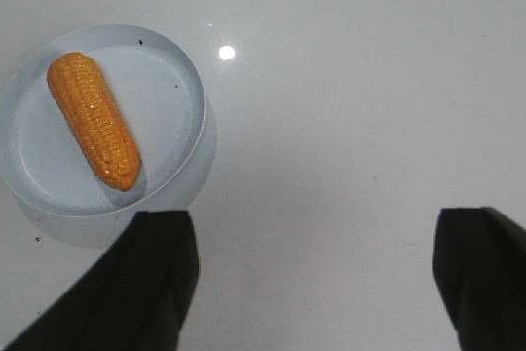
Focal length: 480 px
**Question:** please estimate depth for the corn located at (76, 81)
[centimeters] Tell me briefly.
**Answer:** In this image, the depth of the corn located at (76, 81) is roughly 40.8 centimeters.

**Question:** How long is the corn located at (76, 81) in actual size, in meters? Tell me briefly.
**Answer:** The maximum extent of the corn located at (76, 81) is roughly 0.130 meters.

